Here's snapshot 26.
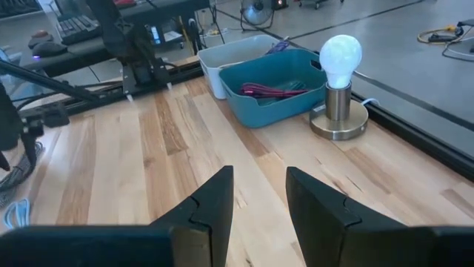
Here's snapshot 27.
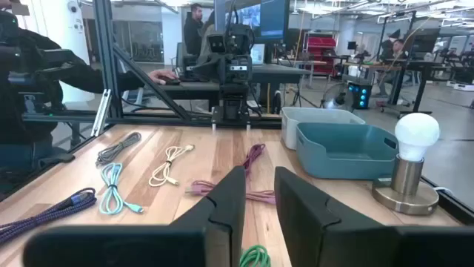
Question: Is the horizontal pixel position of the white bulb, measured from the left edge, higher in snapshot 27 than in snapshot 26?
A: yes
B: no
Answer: A

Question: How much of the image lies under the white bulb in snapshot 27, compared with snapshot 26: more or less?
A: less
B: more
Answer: A

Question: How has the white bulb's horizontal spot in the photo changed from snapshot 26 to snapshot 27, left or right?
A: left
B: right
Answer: B

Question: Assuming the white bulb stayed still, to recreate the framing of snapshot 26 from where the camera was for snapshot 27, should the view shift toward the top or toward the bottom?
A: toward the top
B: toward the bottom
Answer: B

